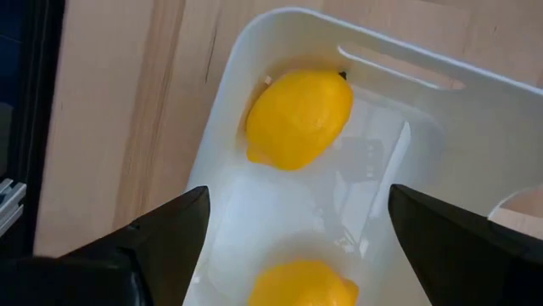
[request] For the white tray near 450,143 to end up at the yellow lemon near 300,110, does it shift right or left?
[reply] left
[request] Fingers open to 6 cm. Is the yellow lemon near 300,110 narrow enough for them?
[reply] yes
